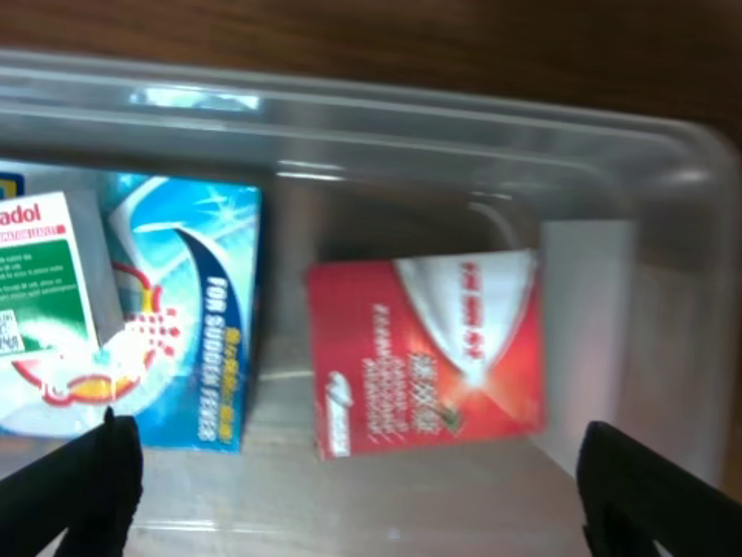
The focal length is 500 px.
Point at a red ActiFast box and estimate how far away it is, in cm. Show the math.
Pixel: (427, 322)
Endpoints: (313, 361), (542, 346)
Size in the image = √((542 − 313)² + (361 − 346)²) = 229 px
Real size ≈ 8.5 cm
Depth = focal length × real size / size in the image = 500 × 8.5 / 229 = 18.6 cm
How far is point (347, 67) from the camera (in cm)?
21.2
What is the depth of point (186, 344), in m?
0.18
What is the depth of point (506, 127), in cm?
12.9
